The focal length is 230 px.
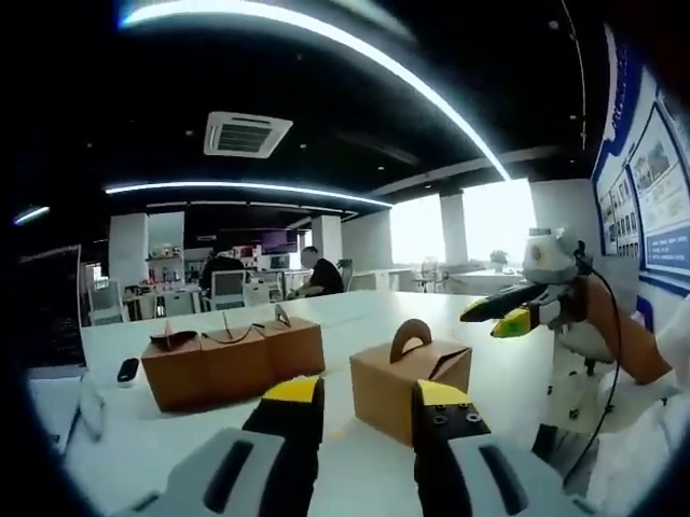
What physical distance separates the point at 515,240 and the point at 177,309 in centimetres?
578.3

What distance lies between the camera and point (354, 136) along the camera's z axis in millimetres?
2843

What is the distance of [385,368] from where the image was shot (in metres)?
0.195

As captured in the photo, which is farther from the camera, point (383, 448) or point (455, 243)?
point (455, 243)

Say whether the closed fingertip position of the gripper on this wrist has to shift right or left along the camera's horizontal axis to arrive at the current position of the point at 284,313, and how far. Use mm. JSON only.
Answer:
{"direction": "left", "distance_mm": 126}

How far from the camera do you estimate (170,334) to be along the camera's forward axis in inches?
8.99

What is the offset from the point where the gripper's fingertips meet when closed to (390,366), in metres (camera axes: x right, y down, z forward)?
(0.030, 0.032, 0.073)

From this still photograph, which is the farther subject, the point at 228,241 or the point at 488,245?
the point at 228,241

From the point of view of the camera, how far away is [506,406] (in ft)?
0.674

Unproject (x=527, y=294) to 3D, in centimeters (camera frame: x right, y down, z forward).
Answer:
(23.8, 2.4, 26.2)

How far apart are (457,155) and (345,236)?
11.523 feet

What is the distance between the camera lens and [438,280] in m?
4.621

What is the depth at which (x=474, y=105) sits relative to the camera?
6.407 feet

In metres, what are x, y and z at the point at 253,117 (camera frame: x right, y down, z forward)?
(-1.092, -1.622, 1.684)

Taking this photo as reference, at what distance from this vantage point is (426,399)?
0.083 m

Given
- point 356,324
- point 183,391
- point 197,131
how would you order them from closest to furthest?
point 183,391
point 356,324
point 197,131

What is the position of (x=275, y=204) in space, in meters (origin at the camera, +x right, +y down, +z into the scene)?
(-2.052, -1.755, 4.940)

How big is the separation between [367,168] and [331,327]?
4.046 meters

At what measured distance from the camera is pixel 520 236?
362.2cm

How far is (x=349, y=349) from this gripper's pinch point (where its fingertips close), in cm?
36.5

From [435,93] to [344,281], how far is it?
2657 mm

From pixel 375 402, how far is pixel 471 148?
424.1cm

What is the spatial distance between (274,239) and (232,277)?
3.544 feet

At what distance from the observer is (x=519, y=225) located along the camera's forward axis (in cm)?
361.5

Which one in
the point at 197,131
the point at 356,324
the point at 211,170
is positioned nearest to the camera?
the point at 356,324

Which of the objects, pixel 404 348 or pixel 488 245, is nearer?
pixel 404 348

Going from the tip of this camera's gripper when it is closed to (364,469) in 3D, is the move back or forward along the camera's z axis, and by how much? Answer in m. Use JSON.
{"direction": "forward", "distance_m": 0.026}
